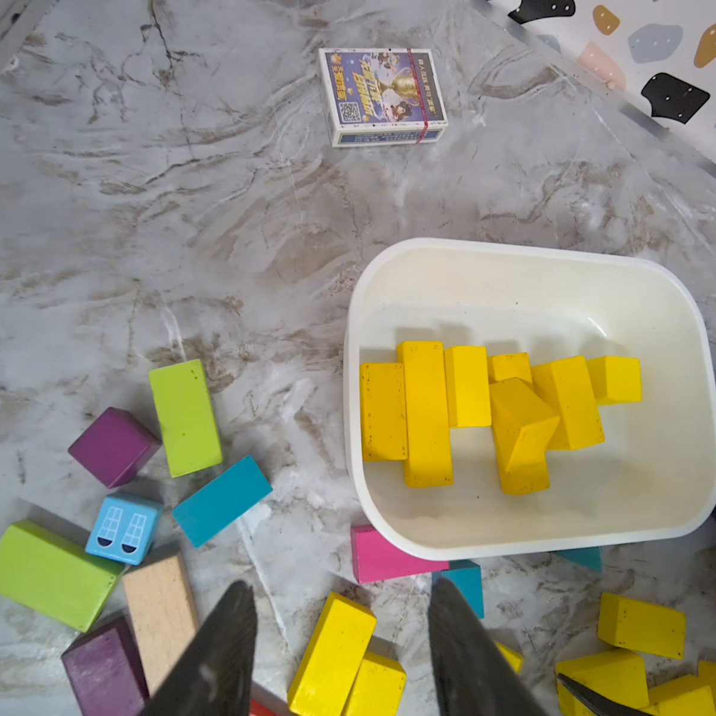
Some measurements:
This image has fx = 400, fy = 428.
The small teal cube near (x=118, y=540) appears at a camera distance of 8.3 inches.
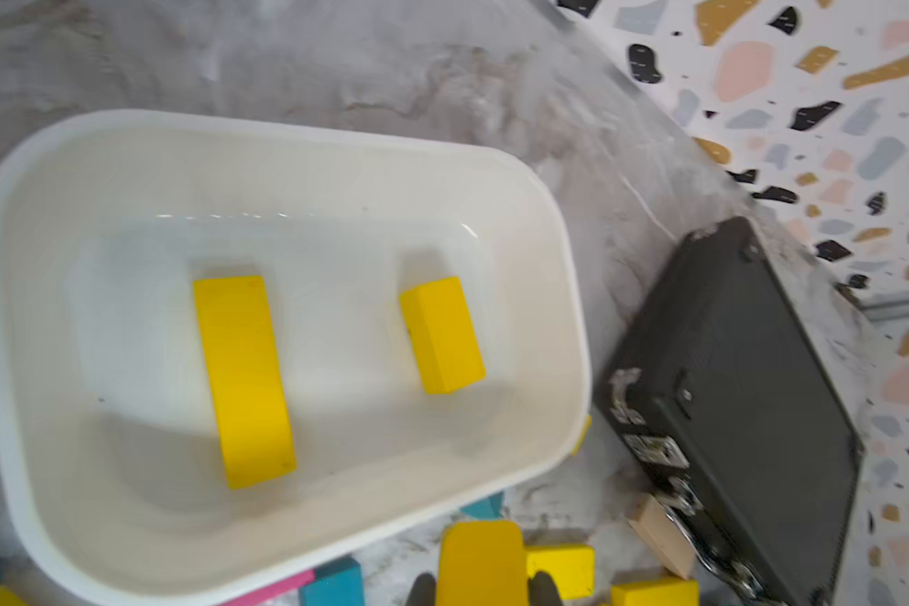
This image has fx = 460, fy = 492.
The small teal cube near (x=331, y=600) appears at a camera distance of 8.8 inches.
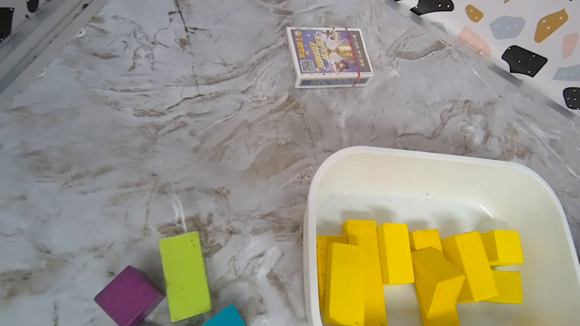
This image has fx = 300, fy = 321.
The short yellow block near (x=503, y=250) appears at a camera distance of 11.1 inches.
